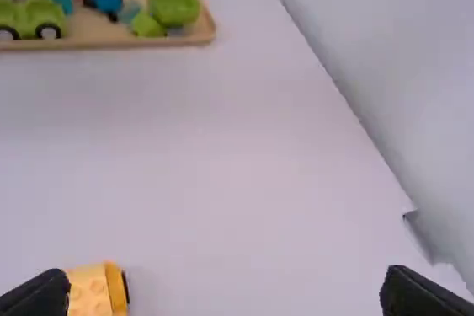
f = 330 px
The lateral move that lines the hand up with the green car @ (x=6, y=19) is 0.26 metres left.
The along-axis distance from the fingertips to the green car @ (x=6, y=19) works out to 0.35 metres.
